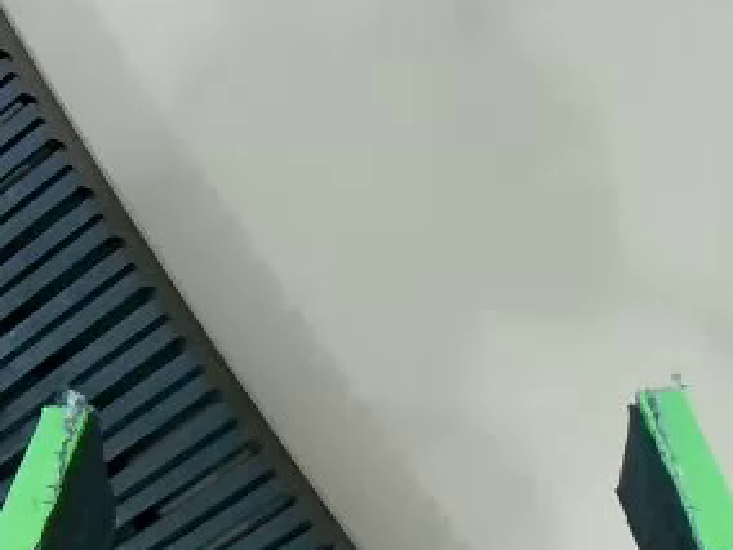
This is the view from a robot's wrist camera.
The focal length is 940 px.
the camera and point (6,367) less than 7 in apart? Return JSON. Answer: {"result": false}
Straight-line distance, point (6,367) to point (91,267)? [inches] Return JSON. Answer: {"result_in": 1.4}
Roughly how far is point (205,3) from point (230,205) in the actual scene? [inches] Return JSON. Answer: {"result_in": 2.3}
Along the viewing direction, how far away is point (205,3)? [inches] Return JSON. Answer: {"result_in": 10.0}
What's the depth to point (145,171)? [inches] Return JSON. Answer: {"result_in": 10.0}
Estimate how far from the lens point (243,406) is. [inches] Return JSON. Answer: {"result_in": 9.6}
